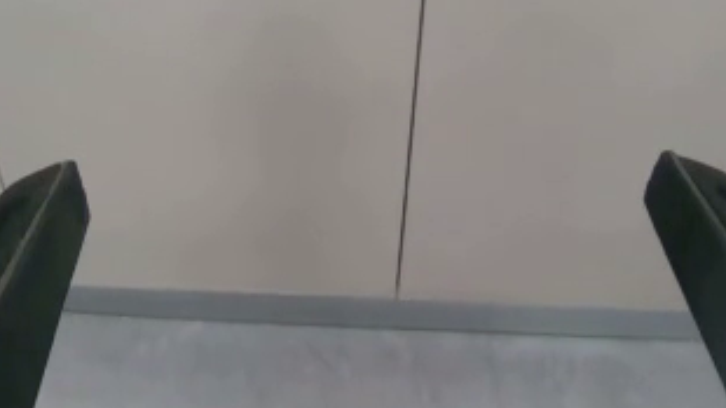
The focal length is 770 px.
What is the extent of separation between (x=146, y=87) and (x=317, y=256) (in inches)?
10.36

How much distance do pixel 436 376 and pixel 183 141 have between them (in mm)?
432

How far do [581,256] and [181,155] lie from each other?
0.427 meters

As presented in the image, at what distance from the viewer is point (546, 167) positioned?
74.5cm

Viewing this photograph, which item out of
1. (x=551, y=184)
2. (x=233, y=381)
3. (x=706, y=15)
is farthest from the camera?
(x=233, y=381)

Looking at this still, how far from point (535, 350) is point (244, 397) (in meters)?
0.365

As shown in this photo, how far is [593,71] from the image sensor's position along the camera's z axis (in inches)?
26.42

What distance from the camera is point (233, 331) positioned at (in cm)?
97.7

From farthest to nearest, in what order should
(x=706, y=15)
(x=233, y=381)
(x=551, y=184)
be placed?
(x=233, y=381) → (x=551, y=184) → (x=706, y=15)

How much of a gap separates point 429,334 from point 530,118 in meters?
0.375

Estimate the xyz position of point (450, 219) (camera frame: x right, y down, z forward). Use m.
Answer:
(0.088, 0.016, 0.796)

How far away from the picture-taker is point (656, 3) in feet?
2.060

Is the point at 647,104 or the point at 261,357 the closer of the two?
the point at 647,104

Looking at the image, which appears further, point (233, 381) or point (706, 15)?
point (233, 381)

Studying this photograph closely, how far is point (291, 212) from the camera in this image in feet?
2.594

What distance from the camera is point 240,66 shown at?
2.213ft

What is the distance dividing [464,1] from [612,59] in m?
0.139

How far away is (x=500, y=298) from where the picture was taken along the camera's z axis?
87.7cm

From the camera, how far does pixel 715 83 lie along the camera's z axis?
675mm

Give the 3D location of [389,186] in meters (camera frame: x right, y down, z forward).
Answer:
(0.025, -0.017, 0.768)

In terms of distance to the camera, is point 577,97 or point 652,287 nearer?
point 577,97

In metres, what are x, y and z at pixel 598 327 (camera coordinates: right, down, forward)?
(0.291, 0.153, 0.974)

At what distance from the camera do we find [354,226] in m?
0.804
